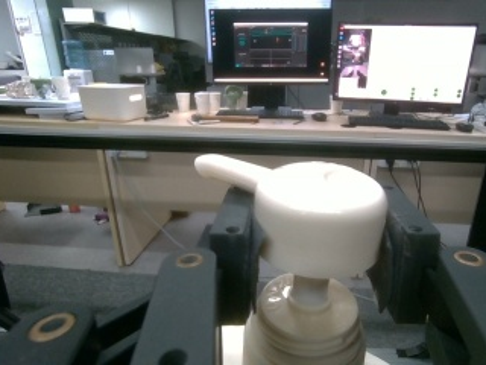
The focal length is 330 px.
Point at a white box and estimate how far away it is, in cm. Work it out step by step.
Location: (114, 102)
Endpoints: (113, 84), (113, 119)
Apparent size = 119 - 84 = 35 px
Actual size ≈ 14.8 cm
Distance from the camera = focal length · actual size / apparent size = 330 · 14.8 / 35 = 139.5 cm
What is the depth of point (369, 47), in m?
1.573
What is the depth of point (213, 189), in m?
1.508
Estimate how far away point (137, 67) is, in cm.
474.8
